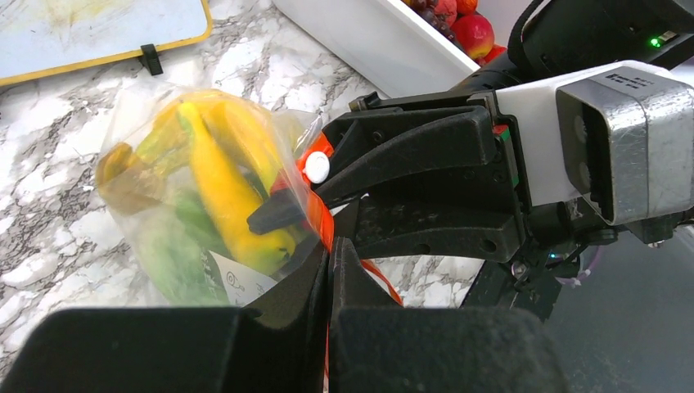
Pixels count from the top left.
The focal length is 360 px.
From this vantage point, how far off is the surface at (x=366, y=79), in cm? The depth is 52.2 cm.
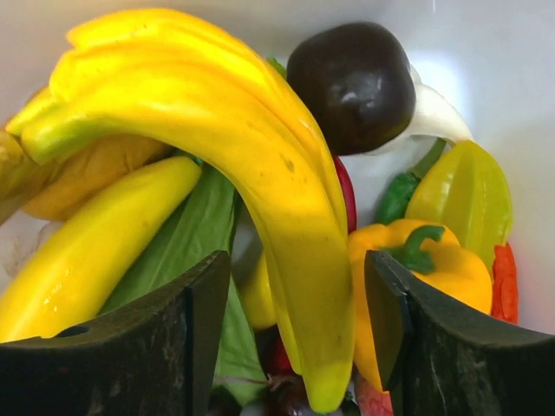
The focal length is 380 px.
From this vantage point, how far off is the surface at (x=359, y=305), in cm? The depth is 16.4 cm.
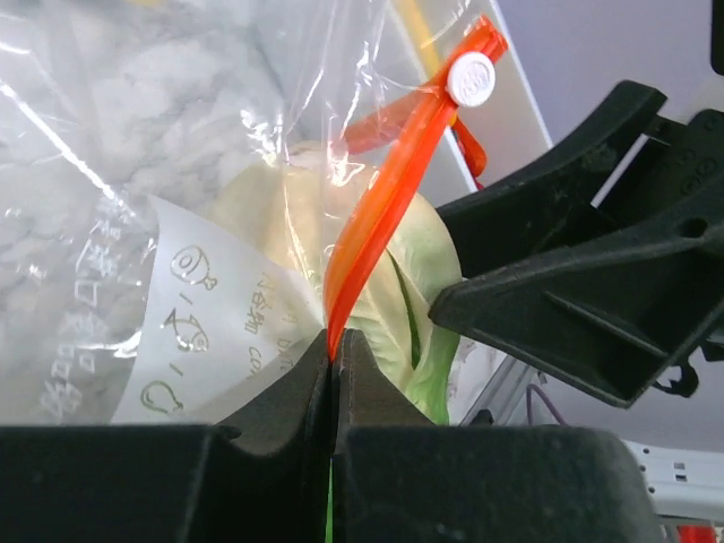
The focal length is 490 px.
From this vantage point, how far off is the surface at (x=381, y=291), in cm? The depth is 15.2 cm.
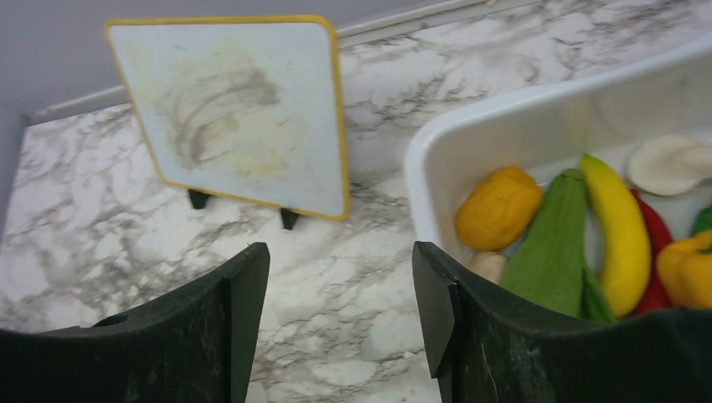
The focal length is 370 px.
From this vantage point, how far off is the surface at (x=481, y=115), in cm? The depth is 26.7 cm.
